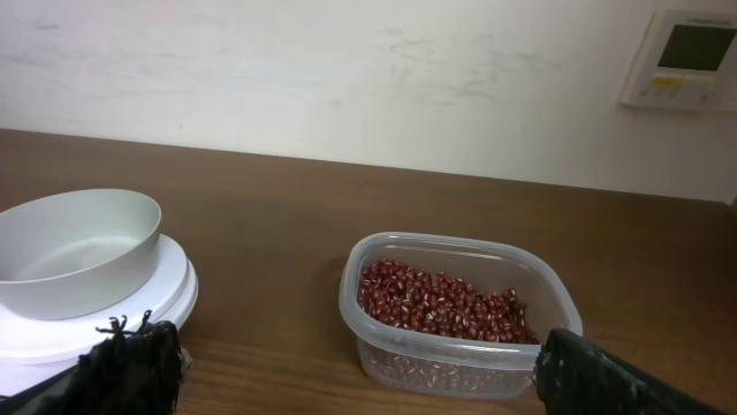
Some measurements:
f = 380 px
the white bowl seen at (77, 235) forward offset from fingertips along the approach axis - 0.204 metres
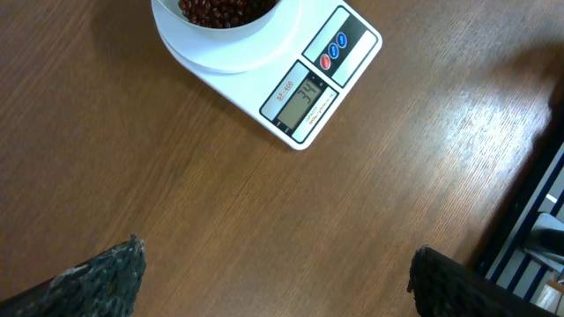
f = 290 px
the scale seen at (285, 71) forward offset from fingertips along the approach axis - 0.226 metres
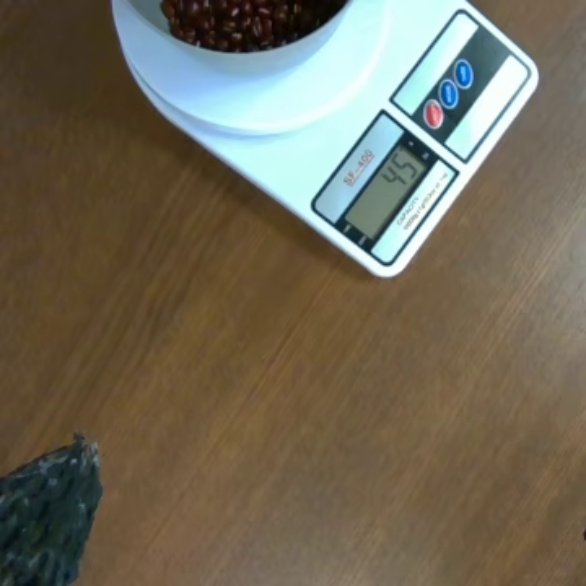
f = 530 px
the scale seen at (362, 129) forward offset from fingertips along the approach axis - 0.227 metres
